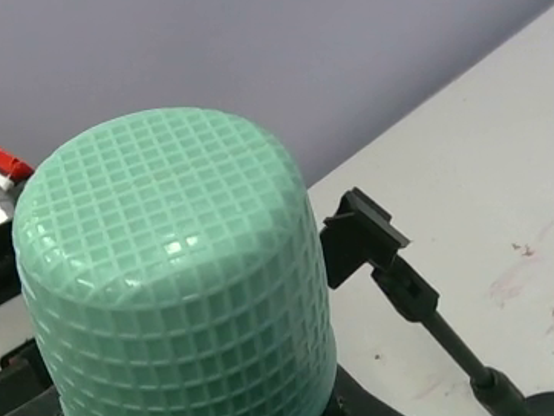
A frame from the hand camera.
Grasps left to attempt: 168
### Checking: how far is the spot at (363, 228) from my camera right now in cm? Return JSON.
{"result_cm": 26.7}

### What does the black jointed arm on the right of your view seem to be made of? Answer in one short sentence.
It looks like it is made of black plastic, perhaps with some metal.

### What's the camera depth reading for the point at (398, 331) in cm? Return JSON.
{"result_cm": 62.9}

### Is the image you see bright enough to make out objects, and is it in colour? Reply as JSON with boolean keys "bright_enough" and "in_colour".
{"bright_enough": true, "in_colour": true}

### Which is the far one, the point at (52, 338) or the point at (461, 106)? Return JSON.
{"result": "point at (461, 106)"}

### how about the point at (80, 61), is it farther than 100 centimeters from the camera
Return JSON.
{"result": false}

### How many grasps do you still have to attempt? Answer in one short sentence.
I have 168 grasps left to attempt.

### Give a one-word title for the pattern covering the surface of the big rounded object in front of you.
Grid

